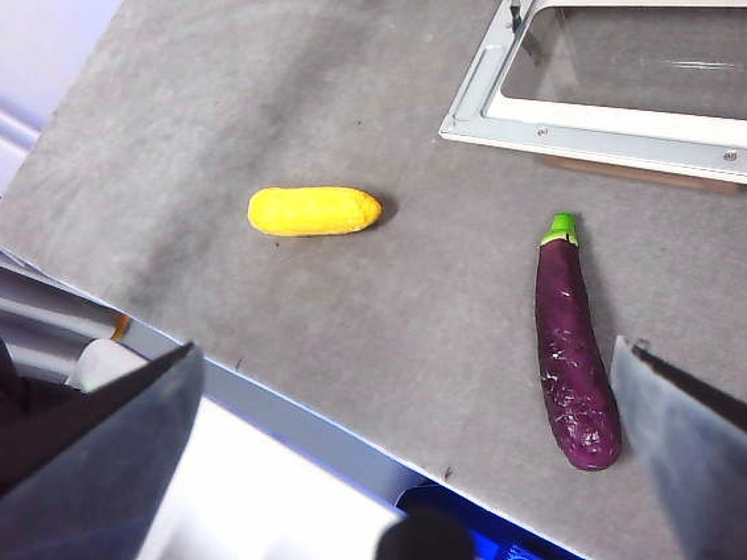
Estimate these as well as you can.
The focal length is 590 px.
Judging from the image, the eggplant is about 15.2 centimeters long.
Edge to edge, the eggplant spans 3.5 centimeters.
